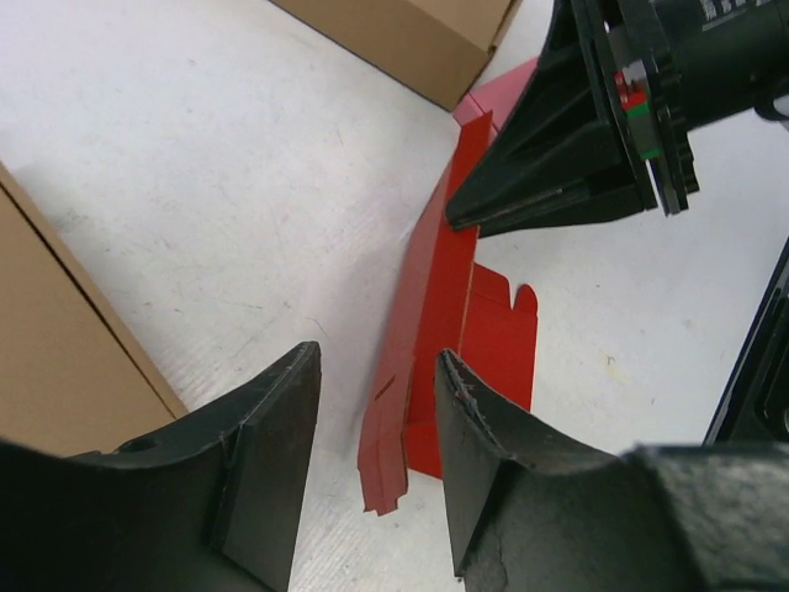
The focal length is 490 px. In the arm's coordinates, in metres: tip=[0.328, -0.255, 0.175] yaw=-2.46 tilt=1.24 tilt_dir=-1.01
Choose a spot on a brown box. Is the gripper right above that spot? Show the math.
Brown box: at (434, 46)
Spot straight below the gripper: (299, 411)
Gap right in the picture ≈ 0.070 m
Gap up in the picture ≈ 0.259 m
Picture right, in the arm's axes = (cos(yaw), sin(yaw)) = (cos(-2.46), sin(-2.46)) = (-0.777, -0.630)
Picture up, in the arm's axes = (-sin(yaw), cos(yaw)) = (0.630, -0.777)
Move = gap right × picture right + gap up × picture up = 0.070 × (-0.777, -0.630) + 0.259 × (0.630, -0.777) = (0.109, -0.245) m
Goal = tip + move = (0.328, -0.255) + (0.109, -0.245) = (0.437, -0.500) m
Distance to move = √(0.109² + (-0.245)²) = 0.268 m
Lined up (within 0.02 m)? 0.268 ≥ 0.02, so no
